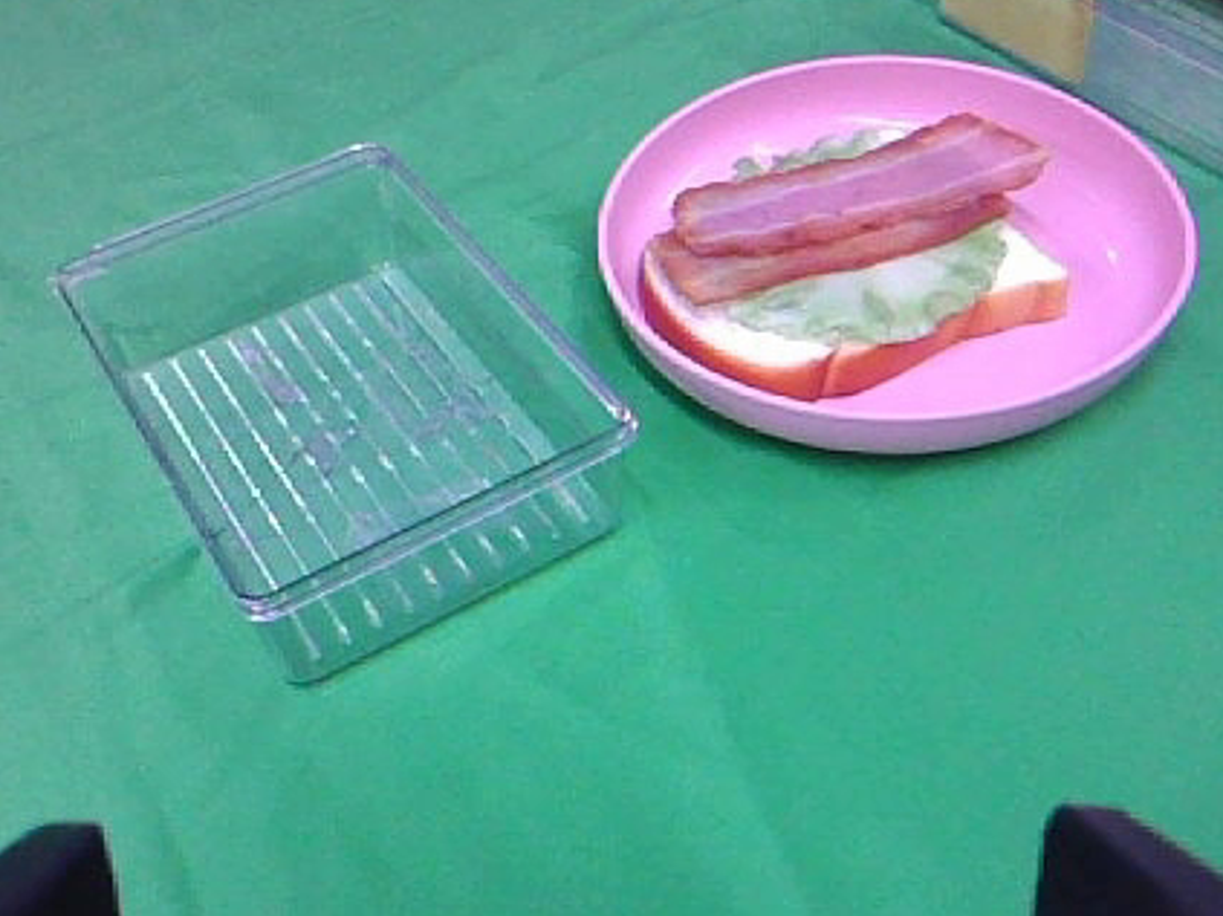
Input: How long is the bacon at 964,157 from one end to the other?
Output: 13.5 cm
